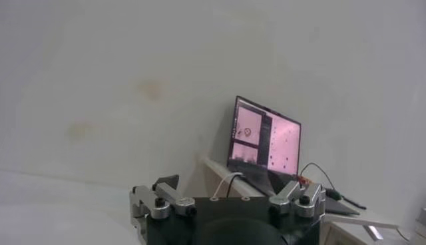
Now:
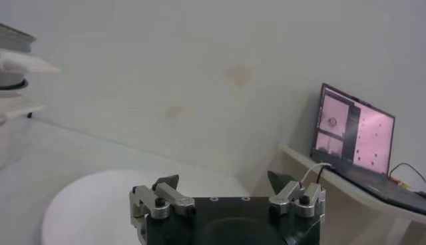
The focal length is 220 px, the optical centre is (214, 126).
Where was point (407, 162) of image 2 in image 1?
[313, 161]
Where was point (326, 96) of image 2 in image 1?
[240, 108]
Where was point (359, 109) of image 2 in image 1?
[270, 118]
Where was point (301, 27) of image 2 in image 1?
[212, 43]
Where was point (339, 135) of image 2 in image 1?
[253, 143]
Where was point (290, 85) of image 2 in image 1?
[206, 98]
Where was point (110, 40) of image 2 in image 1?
out of view
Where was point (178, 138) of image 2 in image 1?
[86, 158]
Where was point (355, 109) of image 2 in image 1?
[267, 118]
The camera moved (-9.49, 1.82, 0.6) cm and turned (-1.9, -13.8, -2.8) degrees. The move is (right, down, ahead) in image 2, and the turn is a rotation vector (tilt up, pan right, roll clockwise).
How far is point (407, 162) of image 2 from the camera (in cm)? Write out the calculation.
Same point in image 1: (313, 161)
Lens distortion: small
Corrected for the turn = (313, 161) rotated by (1.9, 13.8, 2.8) degrees = (383, 165)
Shift in x = 383 - 407 = -24 px
Pixels from centre = 383 - 214 = 169 px
Depth = (focal length × move right - pixels from centre × move ahead) / shift = (220 × (-9.49) - 169 × 0.6) / (-24) = (-2087.8 - 101.4) / (-24) = -2189.2 / (-24) = 91.2 cm
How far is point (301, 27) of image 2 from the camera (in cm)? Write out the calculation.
Same point in image 1: (212, 43)
Lens distortion: small
Corrected for the turn = (212, 43) rotated by (1.9, 13.8, 2.8) degrees = (271, 33)
Shift in x = 271 - 301 = -30 px
Pixels from centre = 271 - 214 = 57 px
Depth = (focal length × move right - pixels from centre × move ahead) / shift = (220 × (-9.49) - 57 × 0.6) / (-30) = (-2087.8 - 34.2) / (-30) = -2122 / (-30) = 70.7 cm
